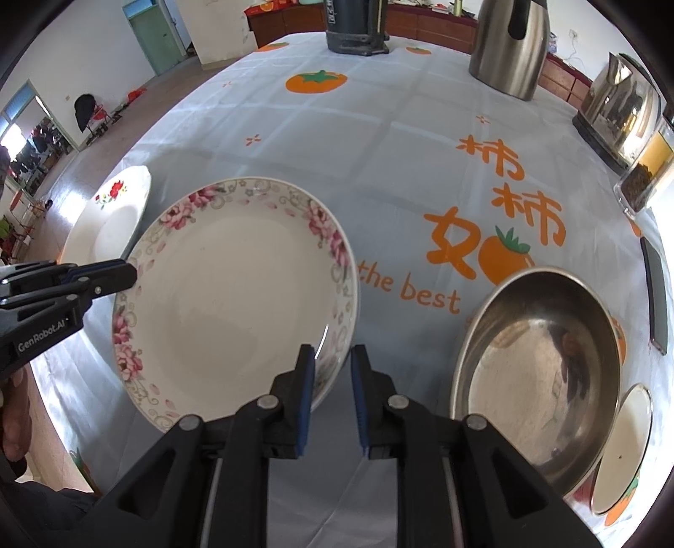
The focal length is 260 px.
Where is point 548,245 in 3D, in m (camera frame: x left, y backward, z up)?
(-0.191, -0.162, 0.037)

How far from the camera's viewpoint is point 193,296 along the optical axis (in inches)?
6.70

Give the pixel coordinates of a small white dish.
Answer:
[623,447]

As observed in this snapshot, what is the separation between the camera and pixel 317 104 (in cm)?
25.5

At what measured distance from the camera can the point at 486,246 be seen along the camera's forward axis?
168 millimetres

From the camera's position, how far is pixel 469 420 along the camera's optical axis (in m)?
0.063

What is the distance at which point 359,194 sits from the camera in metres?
0.195

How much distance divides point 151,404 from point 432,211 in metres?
0.241

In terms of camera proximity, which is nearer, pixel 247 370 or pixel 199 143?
pixel 247 370

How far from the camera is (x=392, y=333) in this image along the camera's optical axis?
15.4 centimetres

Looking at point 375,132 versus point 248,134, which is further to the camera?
point 248,134

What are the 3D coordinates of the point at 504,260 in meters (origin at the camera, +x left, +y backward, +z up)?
(-0.132, -0.162, 0.021)

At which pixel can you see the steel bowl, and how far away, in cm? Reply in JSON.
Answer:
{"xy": [543, 362], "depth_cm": 12.2}

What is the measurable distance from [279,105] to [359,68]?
160 mm

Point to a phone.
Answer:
(657,295)

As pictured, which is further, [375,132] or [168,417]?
[375,132]

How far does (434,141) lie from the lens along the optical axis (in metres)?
0.213

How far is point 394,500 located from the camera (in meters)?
0.115

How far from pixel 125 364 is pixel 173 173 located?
0.221m

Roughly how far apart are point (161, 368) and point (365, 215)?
0.188 metres
